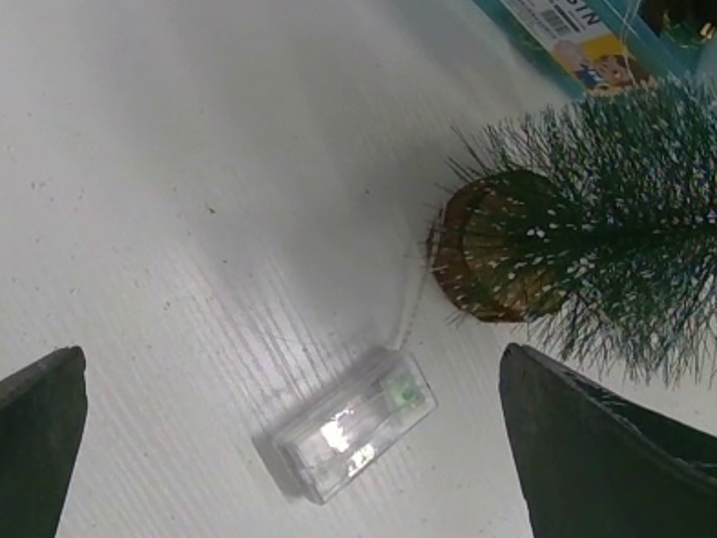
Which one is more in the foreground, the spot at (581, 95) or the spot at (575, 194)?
spot at (575, 194)
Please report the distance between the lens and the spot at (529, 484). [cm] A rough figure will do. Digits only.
13
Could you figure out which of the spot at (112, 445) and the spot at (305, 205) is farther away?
spot at (305, 205)
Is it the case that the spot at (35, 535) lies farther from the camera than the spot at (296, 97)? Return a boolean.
false
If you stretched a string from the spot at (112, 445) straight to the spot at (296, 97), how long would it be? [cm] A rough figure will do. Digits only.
18
